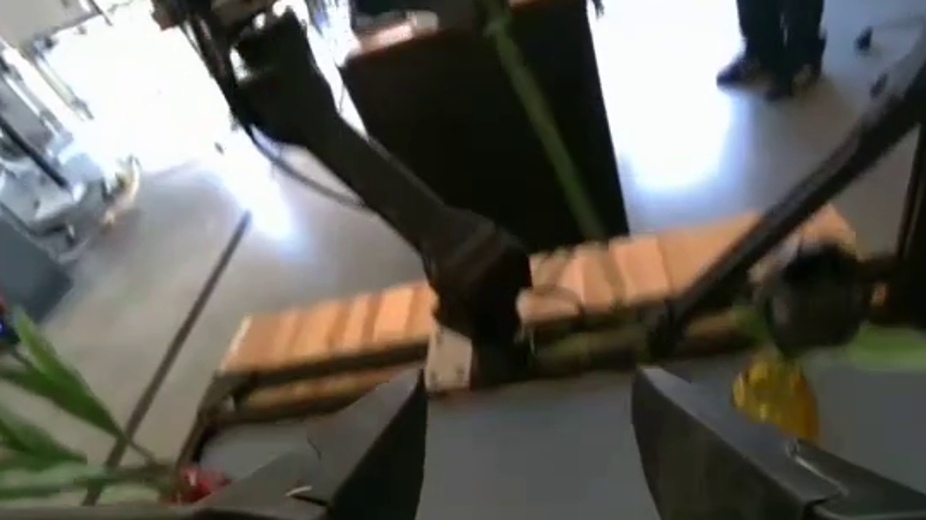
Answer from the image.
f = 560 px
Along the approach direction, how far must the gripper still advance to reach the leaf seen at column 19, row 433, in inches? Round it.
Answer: Roughly 7 inches.
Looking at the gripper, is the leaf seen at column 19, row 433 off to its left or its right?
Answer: Going by the photo, left.
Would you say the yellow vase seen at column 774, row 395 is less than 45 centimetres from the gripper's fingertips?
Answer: Yes
